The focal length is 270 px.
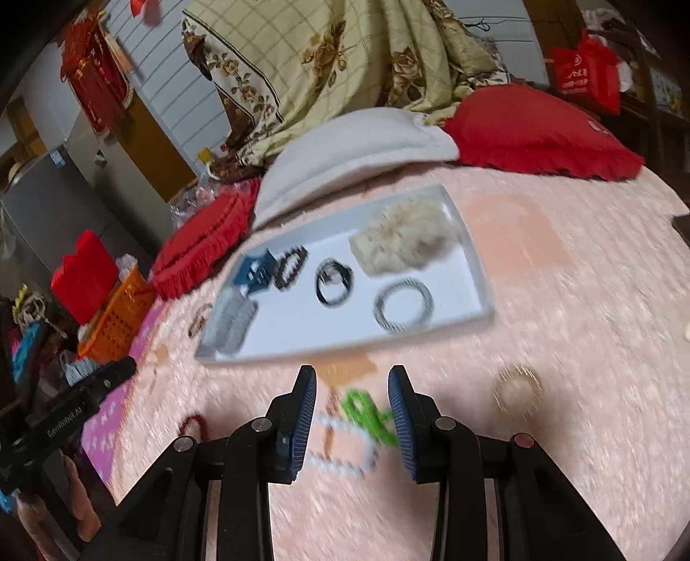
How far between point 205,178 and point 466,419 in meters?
1.176

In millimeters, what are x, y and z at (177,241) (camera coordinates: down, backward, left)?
(-152, -512, 394)

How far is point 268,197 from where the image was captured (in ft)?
1.510

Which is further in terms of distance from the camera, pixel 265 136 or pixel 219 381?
pixel 265 136

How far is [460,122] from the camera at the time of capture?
1.236ft

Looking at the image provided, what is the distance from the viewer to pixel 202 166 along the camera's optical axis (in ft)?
3.609

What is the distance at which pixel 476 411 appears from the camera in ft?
0.541

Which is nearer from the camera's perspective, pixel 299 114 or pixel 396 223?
pixel 396 223

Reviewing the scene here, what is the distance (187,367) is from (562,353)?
0.456 m

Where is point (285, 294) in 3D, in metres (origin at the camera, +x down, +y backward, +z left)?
(-0.015, -0.340, 0.081)

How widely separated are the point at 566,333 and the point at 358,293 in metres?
0.210

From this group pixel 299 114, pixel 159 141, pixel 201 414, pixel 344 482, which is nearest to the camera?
pixel 344 482

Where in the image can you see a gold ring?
(518,391)

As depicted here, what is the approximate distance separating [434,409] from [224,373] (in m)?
0.286

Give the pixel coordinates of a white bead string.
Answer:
(341,449)

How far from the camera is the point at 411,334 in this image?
199 millimetres

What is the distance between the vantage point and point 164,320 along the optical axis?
49.7 cm

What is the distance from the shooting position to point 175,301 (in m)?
0.528

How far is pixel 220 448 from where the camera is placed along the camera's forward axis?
0.065 m
